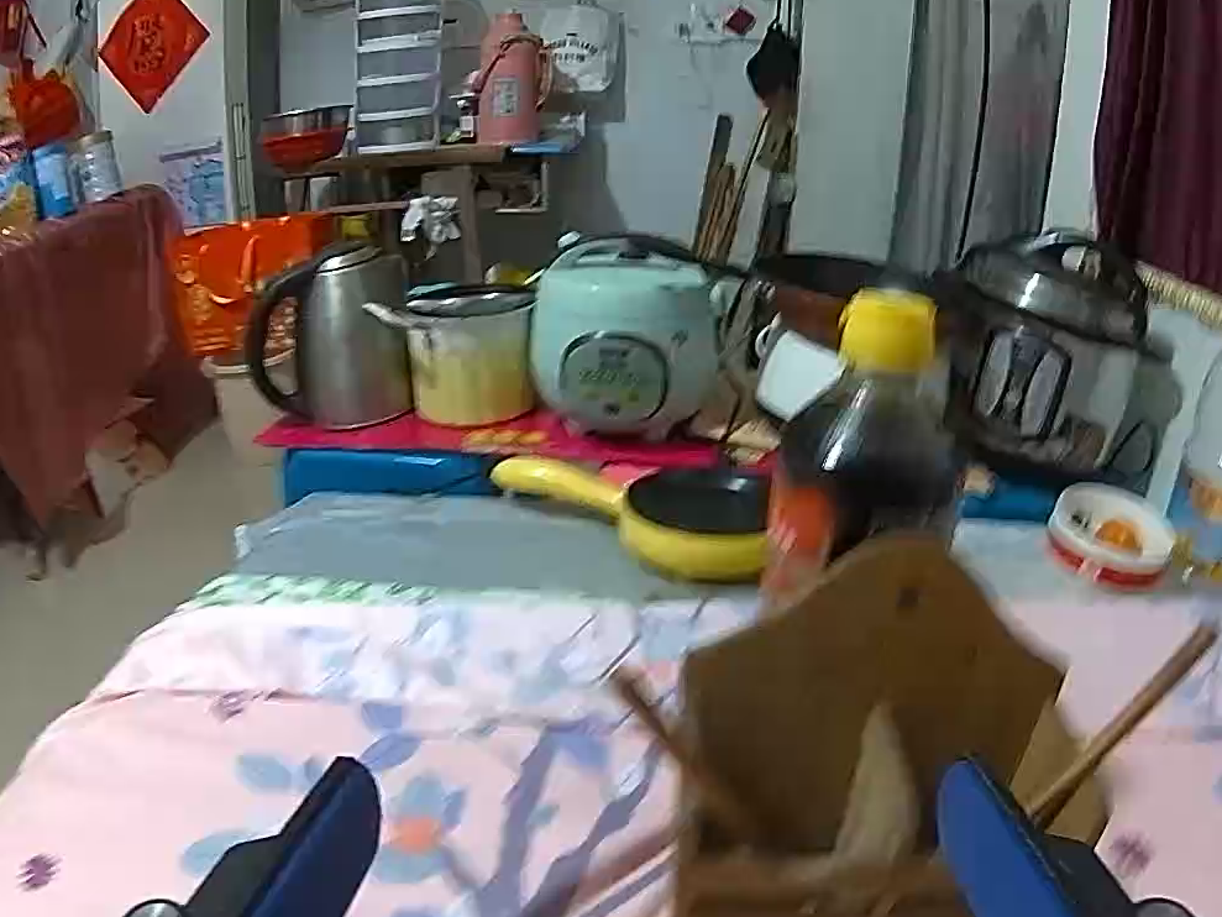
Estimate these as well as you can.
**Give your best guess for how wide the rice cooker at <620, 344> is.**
0.204 metres

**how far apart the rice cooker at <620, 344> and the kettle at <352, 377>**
0.346 metres

